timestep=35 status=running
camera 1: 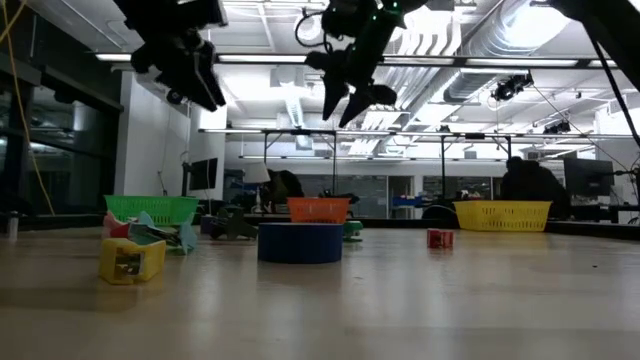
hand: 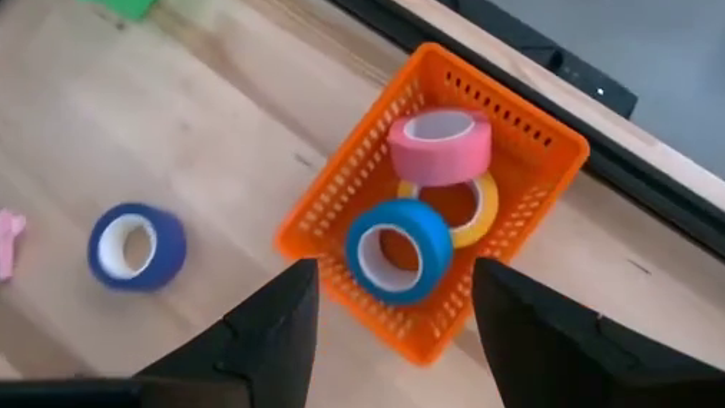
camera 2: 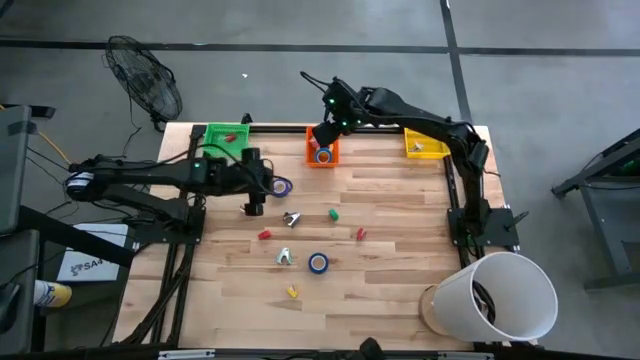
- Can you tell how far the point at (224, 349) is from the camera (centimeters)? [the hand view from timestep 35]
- Roughly 6.5 cm from the viewpoint.
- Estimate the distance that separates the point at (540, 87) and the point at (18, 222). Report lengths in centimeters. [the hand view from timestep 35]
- 39.8 cm
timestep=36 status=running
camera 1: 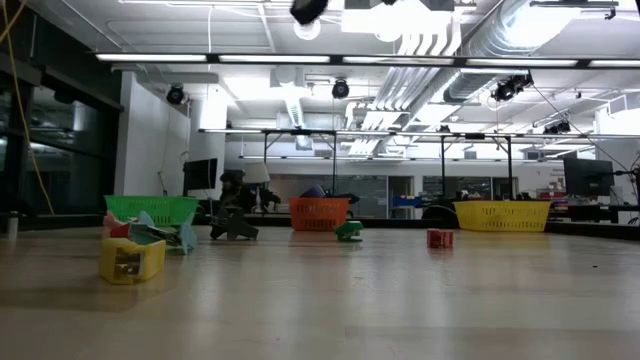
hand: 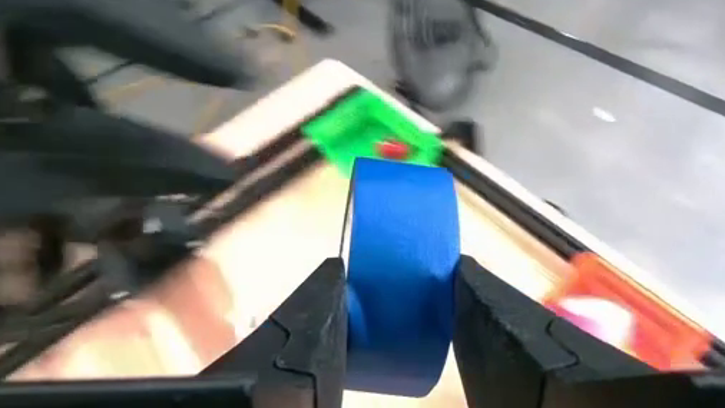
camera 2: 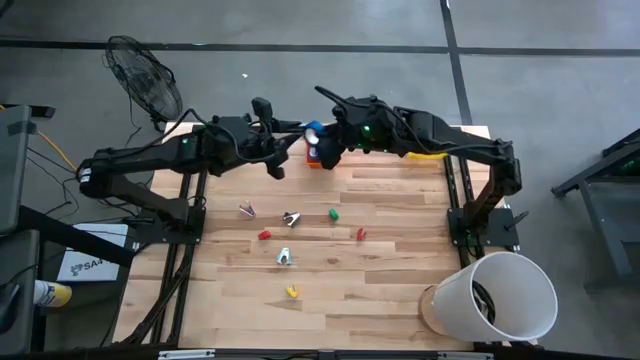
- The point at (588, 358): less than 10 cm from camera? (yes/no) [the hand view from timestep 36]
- Yes
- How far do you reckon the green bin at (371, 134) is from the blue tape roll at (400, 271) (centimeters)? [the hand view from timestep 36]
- Somewhere around 57.8 cm.
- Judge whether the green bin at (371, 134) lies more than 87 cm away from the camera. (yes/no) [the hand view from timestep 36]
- No
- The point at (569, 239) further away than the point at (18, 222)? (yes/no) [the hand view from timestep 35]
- No
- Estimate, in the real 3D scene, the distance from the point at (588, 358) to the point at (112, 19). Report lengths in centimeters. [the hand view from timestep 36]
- Around 10.6 cm.
